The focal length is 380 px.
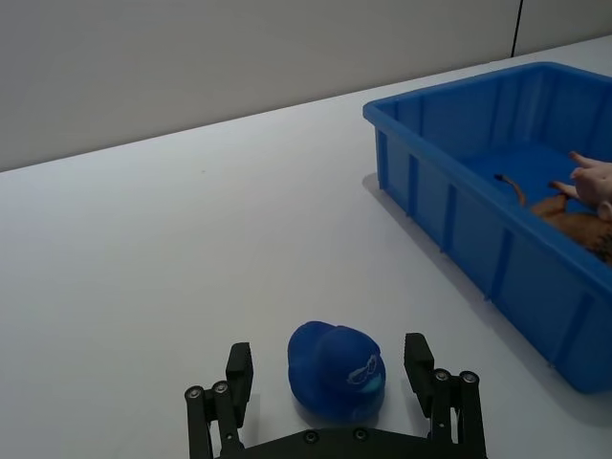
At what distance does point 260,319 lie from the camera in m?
0.23

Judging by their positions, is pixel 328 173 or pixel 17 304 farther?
pixel 328 173

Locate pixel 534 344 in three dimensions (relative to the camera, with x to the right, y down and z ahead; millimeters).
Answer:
(115, 61, 190)

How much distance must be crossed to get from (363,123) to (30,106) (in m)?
0.38

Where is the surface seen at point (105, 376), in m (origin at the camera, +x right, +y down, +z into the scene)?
(-0.112, 0.085, 0.207)

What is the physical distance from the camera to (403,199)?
0.934ft

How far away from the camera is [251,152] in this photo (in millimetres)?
394

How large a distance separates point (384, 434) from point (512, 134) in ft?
0.98

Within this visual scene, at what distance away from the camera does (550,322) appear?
0.17 m

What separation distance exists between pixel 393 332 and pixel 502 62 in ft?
1.75

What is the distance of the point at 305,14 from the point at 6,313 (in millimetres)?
431

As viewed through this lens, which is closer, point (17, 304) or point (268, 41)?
point (17, 304)

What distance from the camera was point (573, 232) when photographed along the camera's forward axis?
21.2cm

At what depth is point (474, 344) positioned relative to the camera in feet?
0.65

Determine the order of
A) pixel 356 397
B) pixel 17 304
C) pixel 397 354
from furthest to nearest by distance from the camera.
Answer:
pixel 17 304 > pixel 397 354 > pixel 356 397

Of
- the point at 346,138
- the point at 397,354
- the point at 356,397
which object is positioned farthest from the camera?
the point at 346,138

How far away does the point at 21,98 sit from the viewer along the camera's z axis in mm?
416

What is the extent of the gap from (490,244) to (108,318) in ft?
0.76

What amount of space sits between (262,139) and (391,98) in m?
0.18

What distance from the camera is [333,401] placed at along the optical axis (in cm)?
15.9

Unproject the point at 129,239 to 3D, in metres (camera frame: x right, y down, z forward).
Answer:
(-0.138, 0.012, 0.291)

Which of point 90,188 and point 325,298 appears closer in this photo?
point 325,298

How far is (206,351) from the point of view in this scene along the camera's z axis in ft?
0.70
